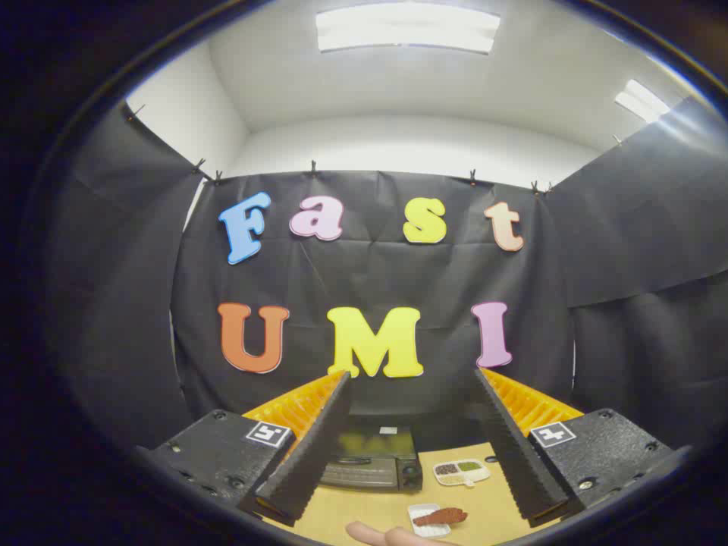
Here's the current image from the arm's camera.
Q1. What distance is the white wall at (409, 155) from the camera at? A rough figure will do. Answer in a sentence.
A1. From where the picture was taken, the white wall at (409, 155) is about 170 centimeters away.

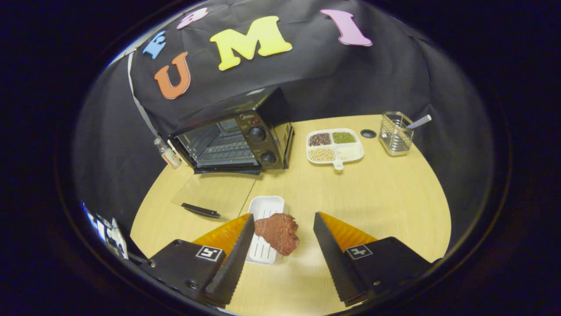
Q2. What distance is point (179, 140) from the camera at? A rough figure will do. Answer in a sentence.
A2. From where the picture was taken, point (179, 140) is about 37 centimeters away.

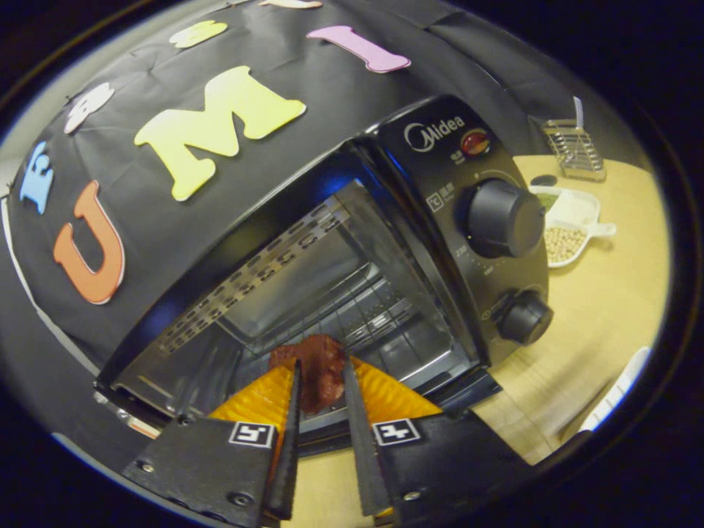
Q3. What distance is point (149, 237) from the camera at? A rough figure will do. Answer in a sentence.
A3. From where the picture was taken, point (149, 237) is about 39 centimeters away.

